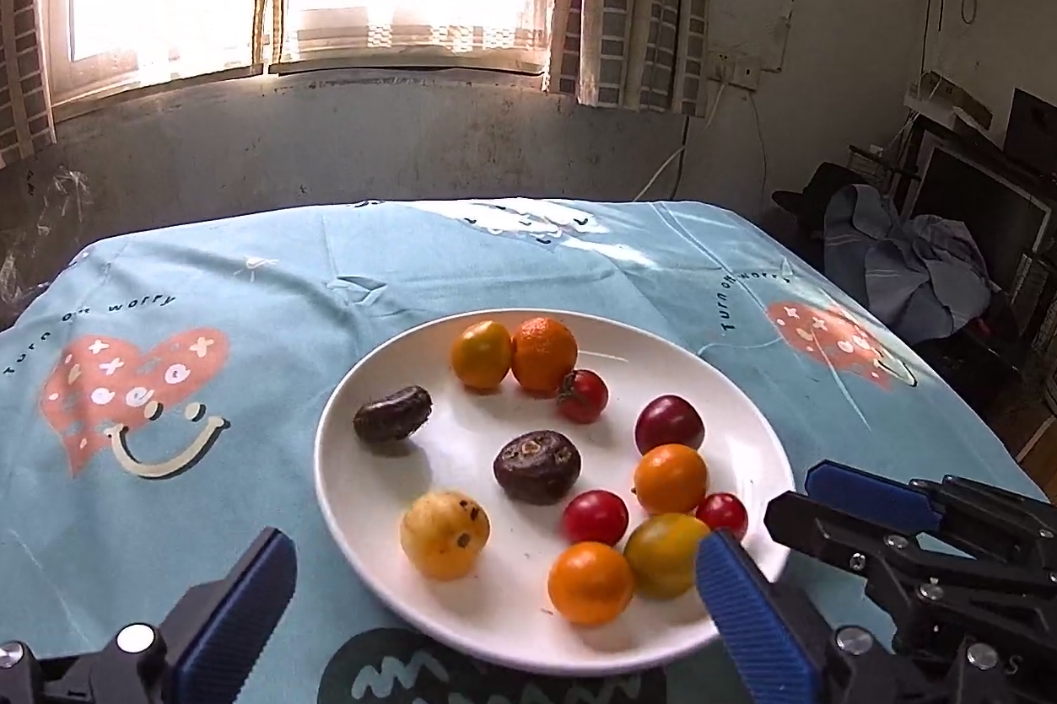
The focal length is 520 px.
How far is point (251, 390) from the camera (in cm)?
29.7
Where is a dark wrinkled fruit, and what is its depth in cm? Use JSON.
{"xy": [537, 465], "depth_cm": 25.3}
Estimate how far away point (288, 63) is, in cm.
76.5
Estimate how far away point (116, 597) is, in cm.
18.3
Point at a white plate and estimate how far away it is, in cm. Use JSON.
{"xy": [495, 615], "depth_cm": 20.7}
